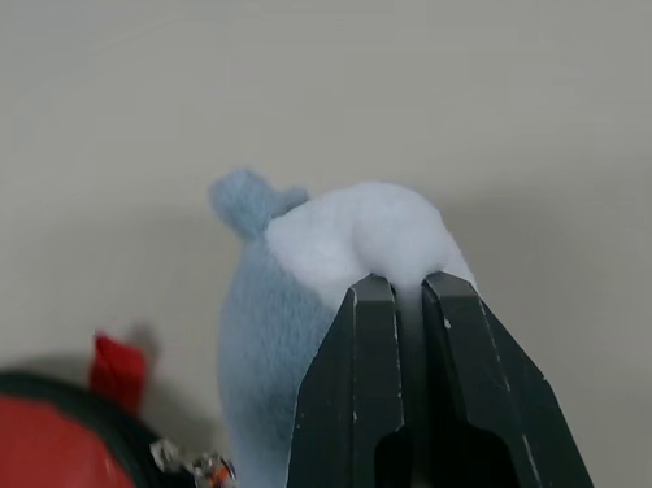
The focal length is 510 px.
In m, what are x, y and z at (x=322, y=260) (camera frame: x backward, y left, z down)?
(-0.102, 0.001, 0.003)

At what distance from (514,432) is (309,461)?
0.024 meters

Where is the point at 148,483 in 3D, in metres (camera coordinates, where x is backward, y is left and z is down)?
(-0.177, 0.060, 0.082)

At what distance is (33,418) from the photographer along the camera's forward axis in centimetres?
19.4

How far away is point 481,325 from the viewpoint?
2.92 inches

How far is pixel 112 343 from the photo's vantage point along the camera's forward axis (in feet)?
0.684

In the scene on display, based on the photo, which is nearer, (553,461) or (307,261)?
(553,461)

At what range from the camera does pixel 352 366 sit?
6.9cm

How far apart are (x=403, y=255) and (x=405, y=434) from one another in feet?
0.124

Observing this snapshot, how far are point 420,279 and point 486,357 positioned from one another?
24 mm

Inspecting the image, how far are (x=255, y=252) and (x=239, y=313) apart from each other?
0.044 feet

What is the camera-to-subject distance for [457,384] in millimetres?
66

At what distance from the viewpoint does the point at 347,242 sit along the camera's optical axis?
102 millimetres

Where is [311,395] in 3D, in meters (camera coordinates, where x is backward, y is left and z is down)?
(-0.067, 0.002, 0.020)

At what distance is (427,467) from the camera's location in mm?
78

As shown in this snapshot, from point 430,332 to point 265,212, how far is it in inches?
2.04

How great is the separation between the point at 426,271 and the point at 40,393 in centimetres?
17.1

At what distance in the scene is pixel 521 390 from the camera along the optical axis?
0.065 m

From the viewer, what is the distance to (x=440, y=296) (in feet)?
0.265
